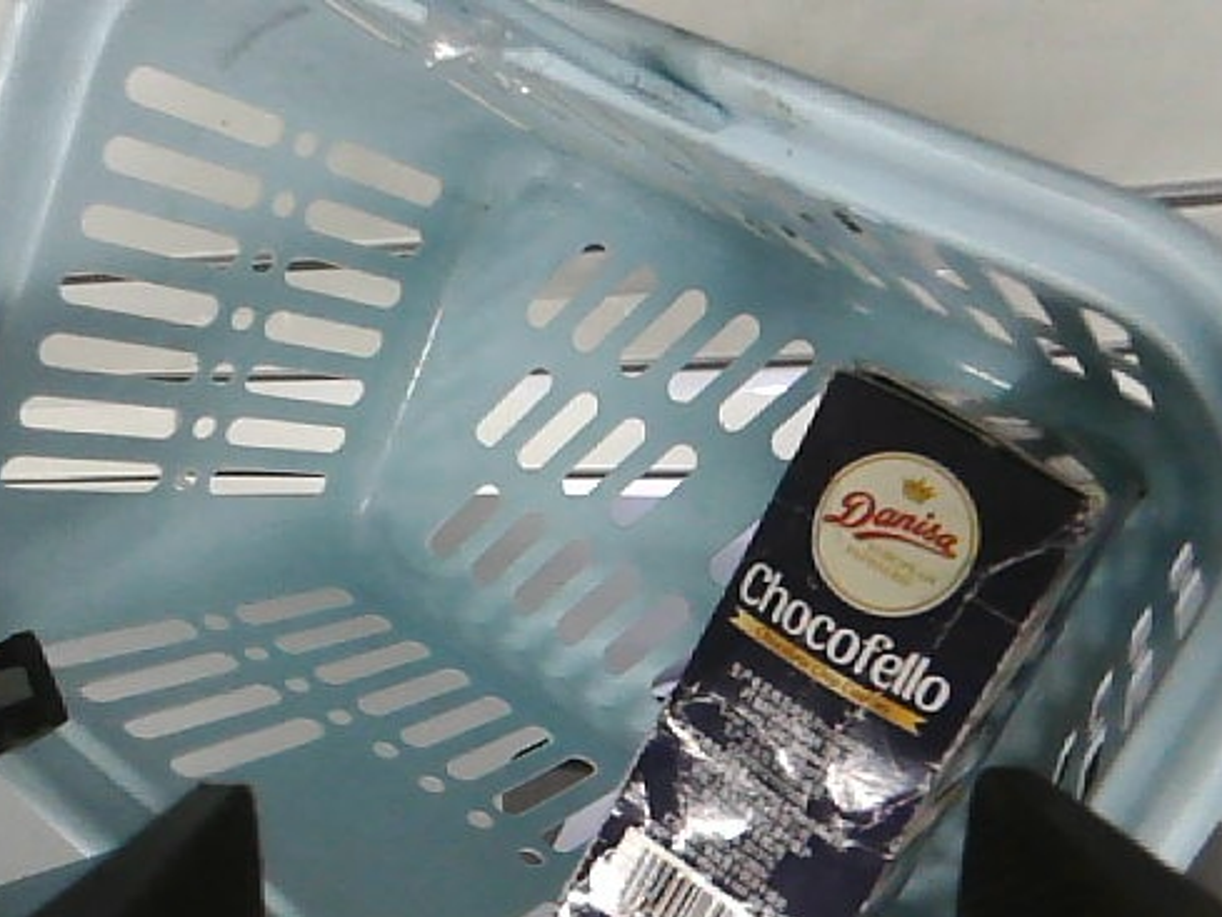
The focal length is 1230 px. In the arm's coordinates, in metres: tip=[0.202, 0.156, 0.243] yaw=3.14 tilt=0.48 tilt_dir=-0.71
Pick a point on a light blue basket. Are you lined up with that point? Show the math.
Light blue basket: at (346, 318)
Going straight down, the gripper lands at: (768, 737)
Error right in the image ≈ -0.166 m
Error up in the image ≈ 0.087 m
Image right, in the arm's axes = (cos(yaw), sin(yaw)) = (cos(3.14), sin(3.14)) = (-1.000, 0.002)
Image up, in the arm's axes = (-sin(yaw), cos(yaw)) = (-0.002, -1.000)
Move = error right · image right + error up · image up = -0.166 · (-1.000, 0.002) + 0.087 · (-0.002, -1.000) = (0.166, -0.087) m
Goal = tip + move = (0.202, 0.156) + (0.166, -0.087) = (0.368, 0.069) m
Distance to move = √(0.166² + (-0.087)²) = 0.187 m
Lined up (within 0.02 m)? 0.187 ≥ 0.02, so no
